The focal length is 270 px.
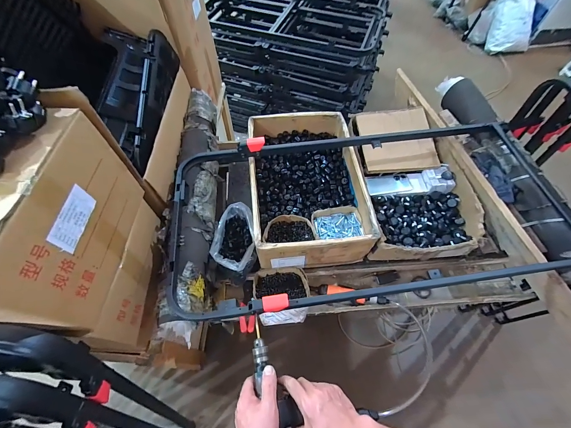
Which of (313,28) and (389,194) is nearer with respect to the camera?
(389,194)

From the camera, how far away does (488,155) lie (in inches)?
35.35

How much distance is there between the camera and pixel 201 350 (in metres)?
1.205

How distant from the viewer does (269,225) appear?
0.848 m

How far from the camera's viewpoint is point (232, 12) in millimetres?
1780

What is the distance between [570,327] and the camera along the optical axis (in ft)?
2.262

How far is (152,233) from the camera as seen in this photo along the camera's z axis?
75.0 cm

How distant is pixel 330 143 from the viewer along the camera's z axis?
0.969 metres

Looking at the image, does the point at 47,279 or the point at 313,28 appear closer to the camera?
the point at 47,279

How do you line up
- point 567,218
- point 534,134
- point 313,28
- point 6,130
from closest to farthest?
point 6,130
point 567,218
point 534,134
point 313,28

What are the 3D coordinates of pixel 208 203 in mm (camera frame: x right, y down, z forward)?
(-231, -31, 800)

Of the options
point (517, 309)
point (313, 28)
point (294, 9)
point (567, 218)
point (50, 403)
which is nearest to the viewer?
point (50, 403)

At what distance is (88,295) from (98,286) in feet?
0.085

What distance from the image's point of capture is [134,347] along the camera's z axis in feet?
2.259

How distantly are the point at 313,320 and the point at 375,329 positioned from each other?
320 millimetres

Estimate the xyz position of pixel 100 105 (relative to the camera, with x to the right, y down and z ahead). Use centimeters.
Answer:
(-50.3, -29.6, 72.3)

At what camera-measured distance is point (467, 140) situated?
99.4 centimetres

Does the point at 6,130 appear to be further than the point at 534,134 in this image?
No

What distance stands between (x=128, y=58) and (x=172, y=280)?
0.691 meters

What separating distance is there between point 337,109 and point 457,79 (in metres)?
0.574

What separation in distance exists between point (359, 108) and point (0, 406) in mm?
2112

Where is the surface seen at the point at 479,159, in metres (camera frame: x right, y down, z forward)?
(0.656, -0.186, 0.905)

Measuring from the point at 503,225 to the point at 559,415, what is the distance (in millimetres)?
1055
